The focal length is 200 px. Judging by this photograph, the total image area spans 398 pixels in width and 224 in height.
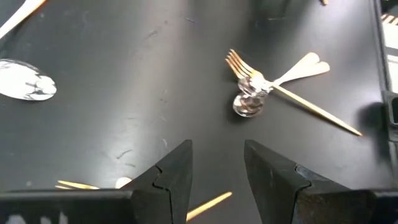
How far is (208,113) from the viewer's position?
10.20 inches

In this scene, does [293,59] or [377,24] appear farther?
[377,24]

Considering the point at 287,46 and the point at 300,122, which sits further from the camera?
the point at 287,46

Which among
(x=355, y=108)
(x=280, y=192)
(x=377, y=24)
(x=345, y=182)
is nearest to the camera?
(x=280, y=192)

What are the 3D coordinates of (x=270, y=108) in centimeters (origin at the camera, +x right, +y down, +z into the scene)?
(9.5, -0.6, 27.4)

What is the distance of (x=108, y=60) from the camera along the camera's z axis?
260mm

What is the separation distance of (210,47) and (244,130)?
0.127 metres

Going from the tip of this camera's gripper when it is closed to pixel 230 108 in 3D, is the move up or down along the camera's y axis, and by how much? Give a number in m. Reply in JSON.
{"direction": "up", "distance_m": 0.025}

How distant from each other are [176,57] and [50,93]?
159 mm

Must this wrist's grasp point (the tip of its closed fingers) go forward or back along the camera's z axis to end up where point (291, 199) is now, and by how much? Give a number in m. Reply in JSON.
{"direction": "back", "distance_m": 0.048}

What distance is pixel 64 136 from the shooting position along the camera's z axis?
0.744 ft

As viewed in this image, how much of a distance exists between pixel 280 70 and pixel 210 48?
10.6 centimetres

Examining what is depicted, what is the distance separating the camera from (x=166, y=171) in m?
0.069

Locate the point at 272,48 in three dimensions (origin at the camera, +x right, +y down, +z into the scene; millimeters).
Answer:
(109, -99, 303)

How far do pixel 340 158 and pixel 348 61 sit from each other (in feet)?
0.524

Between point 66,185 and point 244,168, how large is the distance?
0.652ft

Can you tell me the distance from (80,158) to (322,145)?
0.302 m

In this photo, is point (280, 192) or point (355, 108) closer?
point (280, 192)

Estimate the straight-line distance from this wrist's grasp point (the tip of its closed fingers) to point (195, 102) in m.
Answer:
0.156

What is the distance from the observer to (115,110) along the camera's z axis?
24.3 cm

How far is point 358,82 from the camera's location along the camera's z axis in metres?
0.309

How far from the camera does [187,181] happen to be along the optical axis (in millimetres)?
84

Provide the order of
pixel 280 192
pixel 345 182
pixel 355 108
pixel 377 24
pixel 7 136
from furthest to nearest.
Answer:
pixel 377 24
pixel 355 108
pixel 345 182
pixel 7 136
pixel 280 192

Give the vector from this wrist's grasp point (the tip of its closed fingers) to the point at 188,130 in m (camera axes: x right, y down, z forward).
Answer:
(-0.026, 0.001, 0.140)

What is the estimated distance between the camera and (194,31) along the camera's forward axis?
0.291 m

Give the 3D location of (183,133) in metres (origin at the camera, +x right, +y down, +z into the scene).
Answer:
(-0.021, 0.024, 0.247)

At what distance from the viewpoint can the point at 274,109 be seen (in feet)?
0.899
